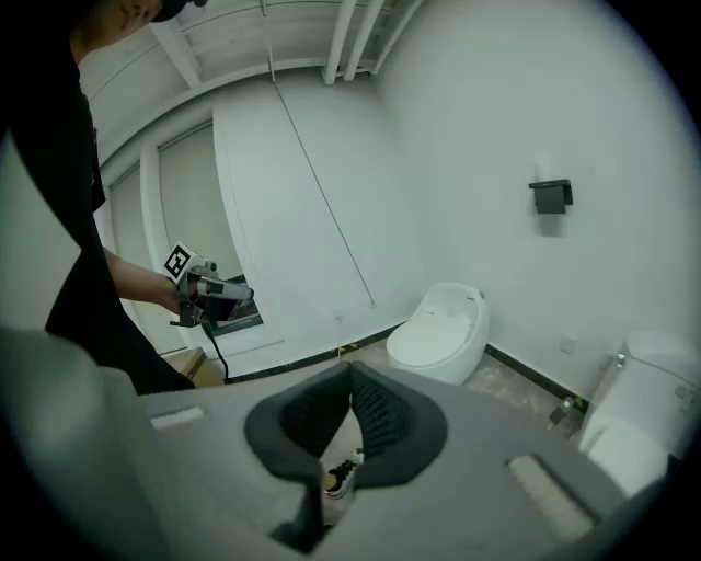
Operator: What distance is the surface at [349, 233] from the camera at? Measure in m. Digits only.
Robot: 1.38
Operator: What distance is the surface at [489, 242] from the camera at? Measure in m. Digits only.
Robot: 0.86
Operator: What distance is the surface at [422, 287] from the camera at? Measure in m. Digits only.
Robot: 1.66
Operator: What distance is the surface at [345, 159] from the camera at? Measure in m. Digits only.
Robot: 1.26
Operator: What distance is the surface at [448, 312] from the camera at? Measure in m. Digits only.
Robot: 0.95
